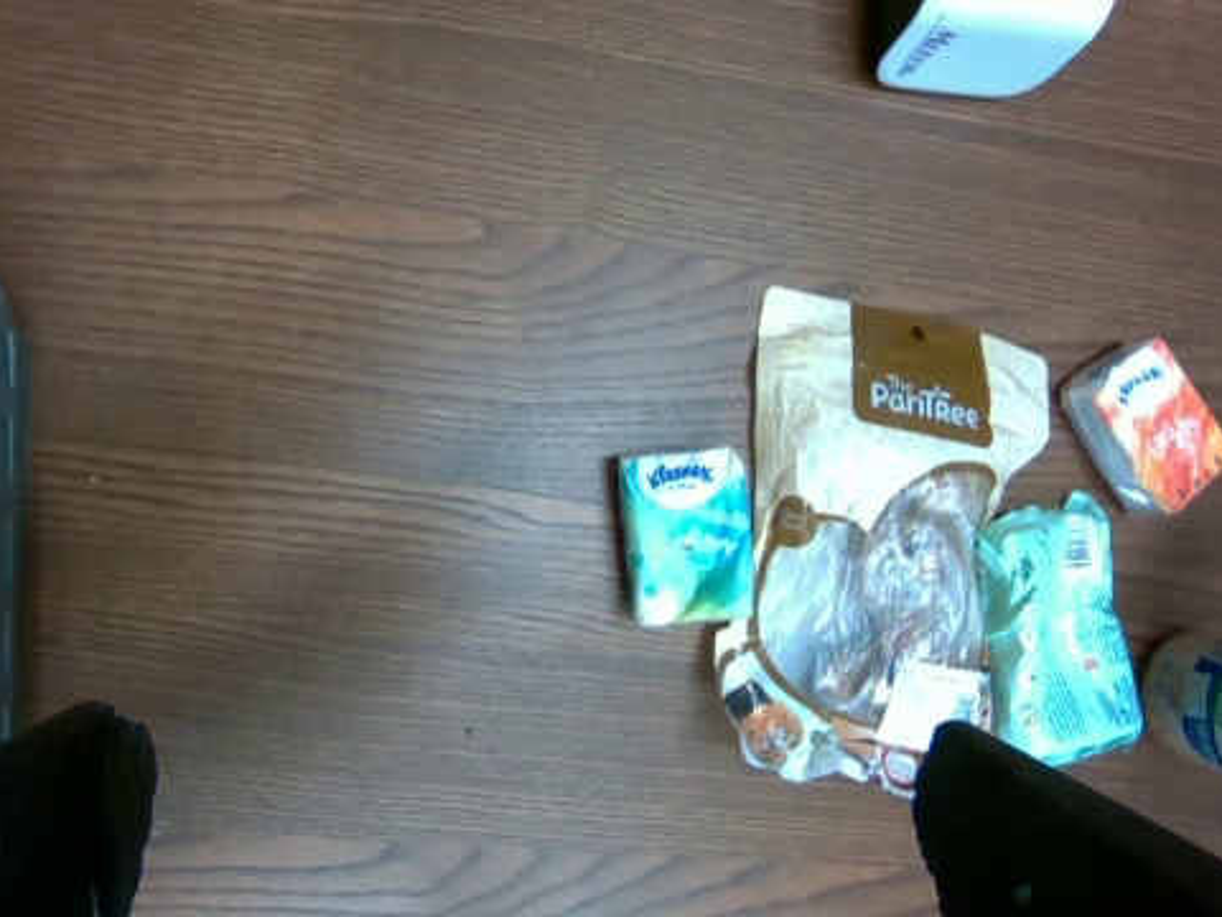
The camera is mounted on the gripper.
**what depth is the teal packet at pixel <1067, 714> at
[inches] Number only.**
15.2

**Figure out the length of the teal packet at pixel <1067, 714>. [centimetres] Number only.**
11.9

